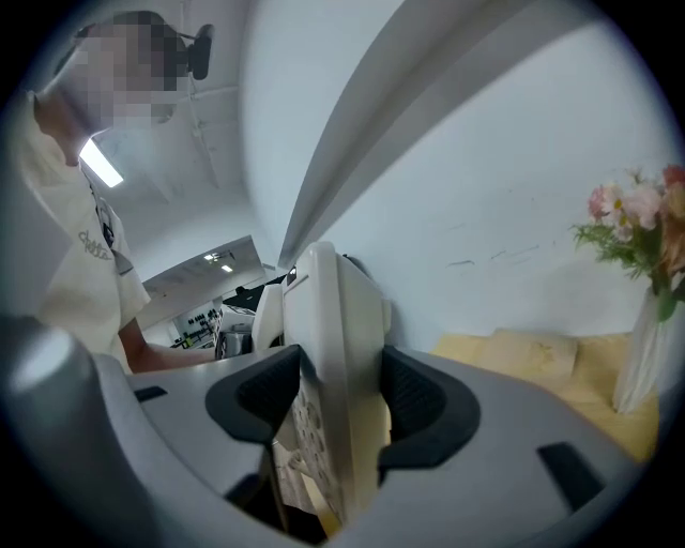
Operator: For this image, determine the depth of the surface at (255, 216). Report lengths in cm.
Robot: Estimated at 260.6 cm.
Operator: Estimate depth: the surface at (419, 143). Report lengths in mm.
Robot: Around 345 mm.
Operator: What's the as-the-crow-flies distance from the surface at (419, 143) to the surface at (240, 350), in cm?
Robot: I get 58.3 cm.
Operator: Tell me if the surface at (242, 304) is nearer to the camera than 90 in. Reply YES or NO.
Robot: YES
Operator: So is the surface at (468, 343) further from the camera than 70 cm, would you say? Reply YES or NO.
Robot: NO
